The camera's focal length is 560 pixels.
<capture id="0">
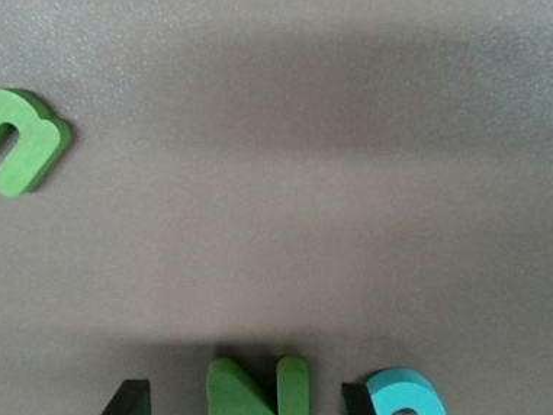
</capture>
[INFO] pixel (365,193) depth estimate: 15.6 centimeters.
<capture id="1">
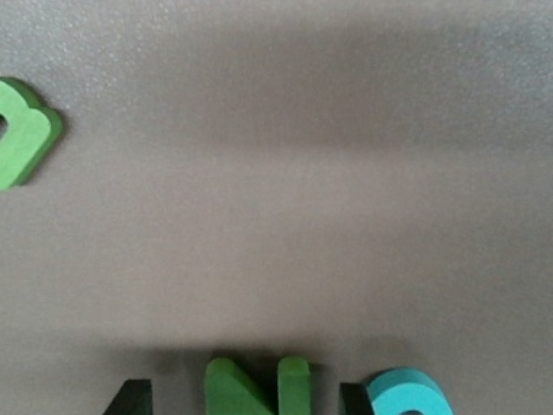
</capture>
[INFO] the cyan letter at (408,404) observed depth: 15.6 centimeters.
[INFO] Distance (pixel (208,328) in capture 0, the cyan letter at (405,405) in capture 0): 6.2 centimeters.
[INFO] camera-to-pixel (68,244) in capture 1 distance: 15.2 centimeters.
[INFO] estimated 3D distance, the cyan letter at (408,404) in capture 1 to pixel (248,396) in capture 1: 4.5 centimeters.
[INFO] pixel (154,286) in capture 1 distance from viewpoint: 15.5 centimeters.
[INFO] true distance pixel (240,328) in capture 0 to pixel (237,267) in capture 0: 1.9 centimeters.
